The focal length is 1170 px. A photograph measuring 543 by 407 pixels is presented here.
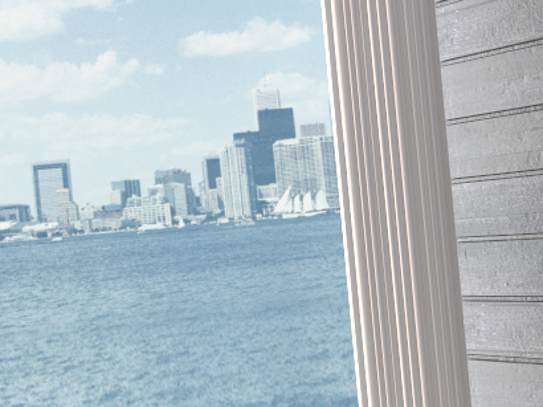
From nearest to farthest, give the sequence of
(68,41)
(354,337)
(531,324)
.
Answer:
(531,324), (354,337), (68,41)

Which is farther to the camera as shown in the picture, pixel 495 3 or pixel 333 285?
pixel 333 285

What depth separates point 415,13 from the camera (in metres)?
3.08

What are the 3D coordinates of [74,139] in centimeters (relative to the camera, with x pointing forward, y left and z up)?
(3144, 515, 167)

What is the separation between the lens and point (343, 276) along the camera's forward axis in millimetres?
31831

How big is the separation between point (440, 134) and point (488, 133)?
2.31 ft

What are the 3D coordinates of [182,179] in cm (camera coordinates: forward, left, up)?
(3161, 237, 63)

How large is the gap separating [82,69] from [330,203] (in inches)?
293

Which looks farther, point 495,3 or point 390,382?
point 390,382

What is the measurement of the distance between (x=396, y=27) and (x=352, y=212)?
0.50 metres

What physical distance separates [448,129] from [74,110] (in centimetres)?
2957

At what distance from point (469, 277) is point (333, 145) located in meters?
29.5

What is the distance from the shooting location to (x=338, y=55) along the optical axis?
298 cm

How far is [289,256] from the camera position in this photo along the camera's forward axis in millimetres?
31745

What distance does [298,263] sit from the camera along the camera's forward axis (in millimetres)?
31762

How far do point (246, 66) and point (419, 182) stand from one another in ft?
95.0

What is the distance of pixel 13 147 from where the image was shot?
31.4m

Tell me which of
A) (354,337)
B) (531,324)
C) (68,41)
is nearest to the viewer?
(531,324)

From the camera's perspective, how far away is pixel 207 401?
31577 millimetres

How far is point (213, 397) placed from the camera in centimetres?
3157

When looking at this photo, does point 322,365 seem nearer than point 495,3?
No

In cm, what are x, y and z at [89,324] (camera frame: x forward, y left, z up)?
(3140, 479, -319)

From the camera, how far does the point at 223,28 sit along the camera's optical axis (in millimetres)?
31726
